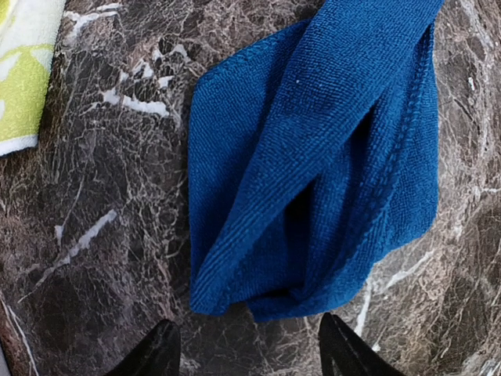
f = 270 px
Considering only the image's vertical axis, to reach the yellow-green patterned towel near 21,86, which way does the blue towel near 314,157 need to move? up
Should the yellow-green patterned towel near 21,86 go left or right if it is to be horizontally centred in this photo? right
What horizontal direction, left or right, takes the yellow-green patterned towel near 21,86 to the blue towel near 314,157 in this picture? right
